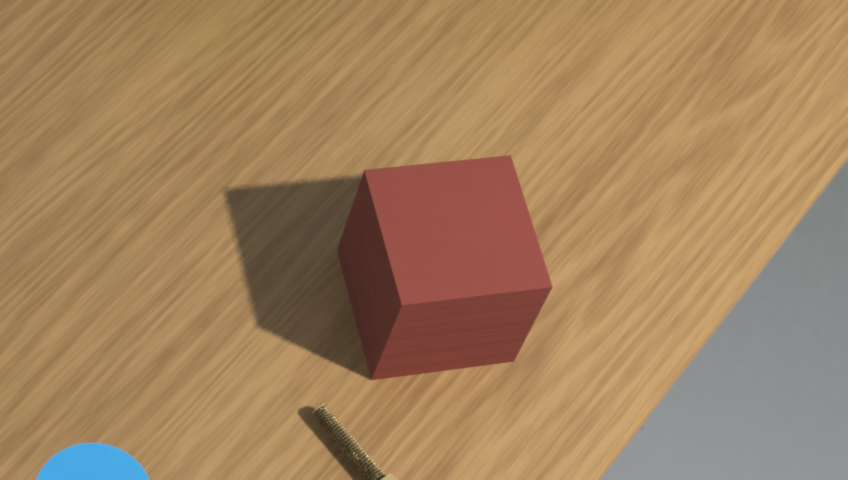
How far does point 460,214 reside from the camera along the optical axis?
72.6 centimetres

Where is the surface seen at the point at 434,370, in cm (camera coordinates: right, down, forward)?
(0.4, 4.6, 75.3)

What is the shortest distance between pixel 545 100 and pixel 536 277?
126mm

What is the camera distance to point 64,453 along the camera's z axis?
0.55m

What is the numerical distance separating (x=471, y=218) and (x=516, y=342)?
51 mm

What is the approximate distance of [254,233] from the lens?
2.519 feet

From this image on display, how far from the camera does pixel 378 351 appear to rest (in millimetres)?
734

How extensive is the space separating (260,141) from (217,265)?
5.6 centimetres

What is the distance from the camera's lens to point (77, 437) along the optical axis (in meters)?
0.71

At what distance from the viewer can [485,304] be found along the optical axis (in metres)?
0.72

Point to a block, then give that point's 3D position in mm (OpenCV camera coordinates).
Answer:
[442,266], at (6, 9, 714)

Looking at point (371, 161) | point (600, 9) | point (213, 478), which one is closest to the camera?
point (213, 478)

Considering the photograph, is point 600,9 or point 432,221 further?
point 600,9

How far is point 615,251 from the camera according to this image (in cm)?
79.7

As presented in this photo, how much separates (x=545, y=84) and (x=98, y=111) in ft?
0.57

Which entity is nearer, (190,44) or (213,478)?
(213,478)

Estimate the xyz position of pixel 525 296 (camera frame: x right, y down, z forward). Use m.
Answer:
(0.034, 0.019, 0.720)

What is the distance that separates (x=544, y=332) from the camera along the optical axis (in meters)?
0.77
